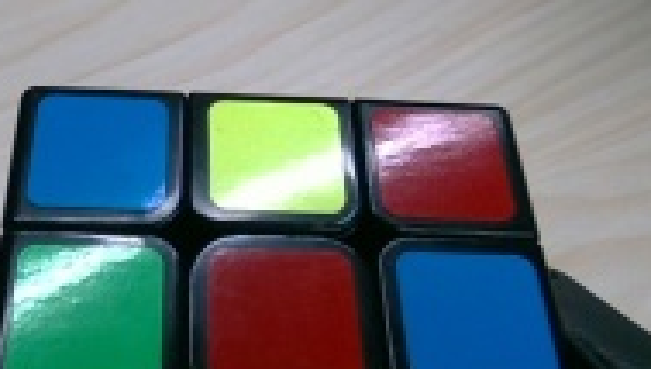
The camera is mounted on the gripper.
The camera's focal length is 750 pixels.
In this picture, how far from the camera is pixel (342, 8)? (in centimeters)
23.9
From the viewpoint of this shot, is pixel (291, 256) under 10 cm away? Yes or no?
Yes.
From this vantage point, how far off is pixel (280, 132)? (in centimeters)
9.2
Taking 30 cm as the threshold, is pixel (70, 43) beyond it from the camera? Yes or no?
No.
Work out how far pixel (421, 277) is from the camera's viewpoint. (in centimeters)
8.3
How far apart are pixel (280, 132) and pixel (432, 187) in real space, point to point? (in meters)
0.019
